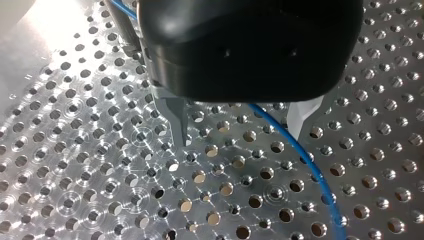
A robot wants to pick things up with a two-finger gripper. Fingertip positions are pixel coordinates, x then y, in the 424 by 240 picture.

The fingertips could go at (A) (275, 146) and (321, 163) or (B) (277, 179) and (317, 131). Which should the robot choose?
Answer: B

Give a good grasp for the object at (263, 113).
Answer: [[281, 171], [313, 139]]

